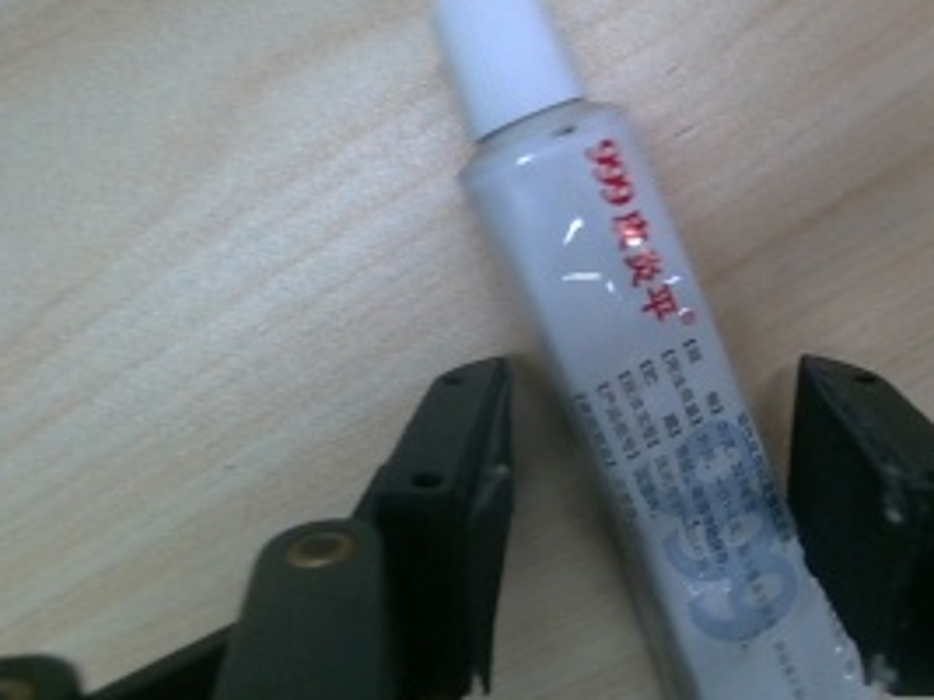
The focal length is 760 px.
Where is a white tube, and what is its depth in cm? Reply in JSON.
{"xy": [757, 659], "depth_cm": 9.5}
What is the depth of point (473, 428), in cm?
7.8
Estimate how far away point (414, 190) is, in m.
0.103
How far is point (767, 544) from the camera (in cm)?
8.8
